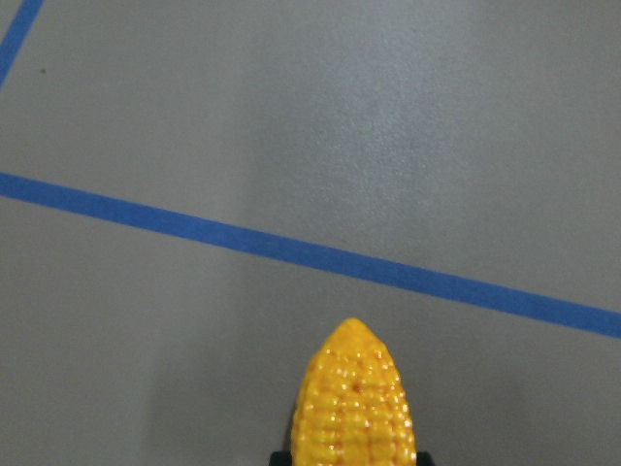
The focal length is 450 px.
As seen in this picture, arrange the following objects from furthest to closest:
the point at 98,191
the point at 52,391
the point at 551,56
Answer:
the point at 551,56
the point at 98,191
the point at 52,391

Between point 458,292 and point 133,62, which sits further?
point 133,62

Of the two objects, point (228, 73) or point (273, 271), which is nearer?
point (273, 271)

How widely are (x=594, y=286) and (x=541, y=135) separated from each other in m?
0.069

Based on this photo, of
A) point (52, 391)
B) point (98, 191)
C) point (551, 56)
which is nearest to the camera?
point (52, 391)

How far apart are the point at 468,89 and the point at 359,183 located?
0.227ft

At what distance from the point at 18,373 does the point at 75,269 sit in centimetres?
4.2

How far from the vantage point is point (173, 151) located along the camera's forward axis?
7.61 inches

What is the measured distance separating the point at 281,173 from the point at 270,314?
60 mm

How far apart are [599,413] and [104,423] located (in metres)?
0.183

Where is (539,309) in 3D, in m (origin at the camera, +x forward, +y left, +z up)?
(0.177, -0.090, -0.031)

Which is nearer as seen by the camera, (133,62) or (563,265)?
(563,265)

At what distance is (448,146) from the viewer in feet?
0.644

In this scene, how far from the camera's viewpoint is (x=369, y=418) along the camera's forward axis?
0.135m

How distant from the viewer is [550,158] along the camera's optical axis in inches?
7.69

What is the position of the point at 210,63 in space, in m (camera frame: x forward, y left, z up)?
(0.206, 0.046, 0.077)

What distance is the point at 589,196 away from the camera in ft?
0.626

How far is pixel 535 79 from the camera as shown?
207 mm

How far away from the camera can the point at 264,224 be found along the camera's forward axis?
18.5cm

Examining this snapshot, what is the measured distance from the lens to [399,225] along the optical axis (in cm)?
18.6

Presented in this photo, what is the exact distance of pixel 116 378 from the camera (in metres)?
0.167

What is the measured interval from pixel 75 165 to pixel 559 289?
207 millimetres

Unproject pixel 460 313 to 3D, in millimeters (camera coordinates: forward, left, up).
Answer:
(176, -59, -32)
